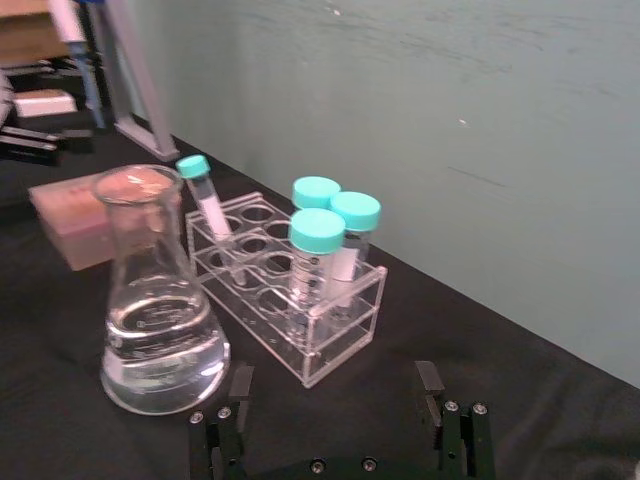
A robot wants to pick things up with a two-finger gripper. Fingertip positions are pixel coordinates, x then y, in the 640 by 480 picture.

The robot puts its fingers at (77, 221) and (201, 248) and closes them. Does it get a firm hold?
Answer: Yes

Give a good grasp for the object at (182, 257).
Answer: [[79, 251], [210, 230]]

